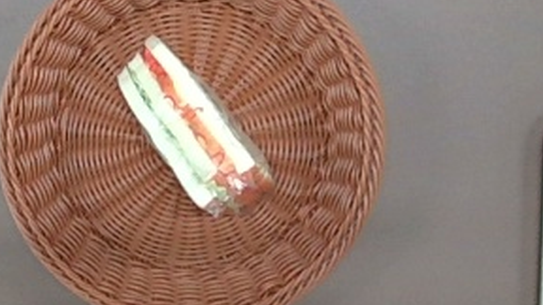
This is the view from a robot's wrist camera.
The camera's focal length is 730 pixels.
- Determine which object is narrower in real life: the basket at pixel (82, 226) or the sandwich.
= sandwich
- In which direction, left or right, would the basket at pixel (82, 226) need to slide to be horizontally centred in this wrist-camera image?
= right
- The basket at pixel (82, 226) stays where it is. Does the sandwich need to be moved left or right to reach it?
= left
- In the image, to move the basket at pixel (82, 226) to the sandwich, is the direction down or up?
= up
